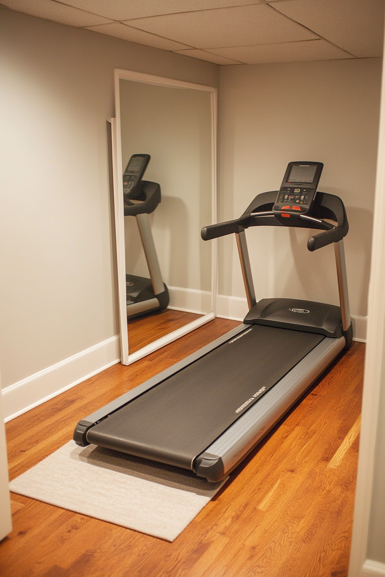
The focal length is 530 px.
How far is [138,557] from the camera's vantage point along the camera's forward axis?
1.97 m

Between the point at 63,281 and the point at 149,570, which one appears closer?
the point at 149,570

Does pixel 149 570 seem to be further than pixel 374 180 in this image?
No

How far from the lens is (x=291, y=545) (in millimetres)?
2023

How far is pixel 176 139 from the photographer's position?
393 centimetres

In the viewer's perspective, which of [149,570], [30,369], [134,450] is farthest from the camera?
[30,369]

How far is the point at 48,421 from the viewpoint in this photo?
9.63 ft

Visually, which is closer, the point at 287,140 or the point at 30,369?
the point at 30,369

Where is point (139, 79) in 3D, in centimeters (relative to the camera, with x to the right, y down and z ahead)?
(-35, -137, 347)

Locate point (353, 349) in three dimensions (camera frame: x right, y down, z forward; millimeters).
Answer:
(1203, 455, 3969)

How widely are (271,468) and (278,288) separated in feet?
6.97

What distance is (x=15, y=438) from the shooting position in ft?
9.04

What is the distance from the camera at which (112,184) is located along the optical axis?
3482 millimetres

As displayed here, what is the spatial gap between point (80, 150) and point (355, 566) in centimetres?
258

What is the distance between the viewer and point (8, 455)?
2611mm

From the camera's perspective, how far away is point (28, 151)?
9.35ft

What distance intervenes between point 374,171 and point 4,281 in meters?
2.68

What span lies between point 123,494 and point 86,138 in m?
2.06

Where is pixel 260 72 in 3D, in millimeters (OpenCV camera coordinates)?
(534, -1697, 4164)

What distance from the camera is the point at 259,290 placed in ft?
14.9

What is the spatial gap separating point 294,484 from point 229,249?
8.31 ft

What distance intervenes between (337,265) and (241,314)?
119 centimetres

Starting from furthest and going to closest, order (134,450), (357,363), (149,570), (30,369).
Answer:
1. (357,363)
2. (30,369)
3. (134,450)
4. (149,570)
